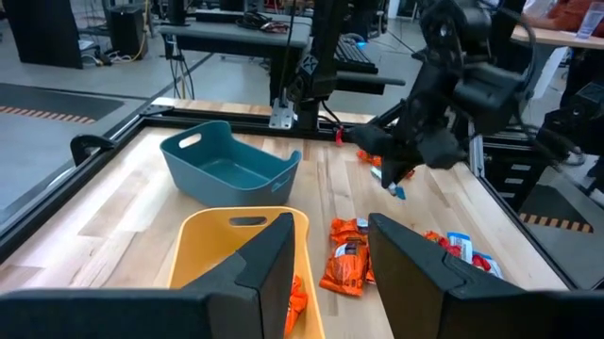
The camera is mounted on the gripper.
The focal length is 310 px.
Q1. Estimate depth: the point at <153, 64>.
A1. Measured from the camera, the point at <153, 64> is 387.3 cm away.

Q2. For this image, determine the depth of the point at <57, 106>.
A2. The point at <57, 106> has a depth from the camera of 263.9 cm.

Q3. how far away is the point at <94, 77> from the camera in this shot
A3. The camera is separated from the point at <94, 77> by 330.5 cm.

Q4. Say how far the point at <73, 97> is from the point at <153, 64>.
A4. distance from the point at <73, 97> to the point at <153, 64> is roughly 126.0 cm

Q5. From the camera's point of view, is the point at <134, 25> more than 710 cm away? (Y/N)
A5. N

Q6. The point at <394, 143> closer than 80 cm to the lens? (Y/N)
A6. Y

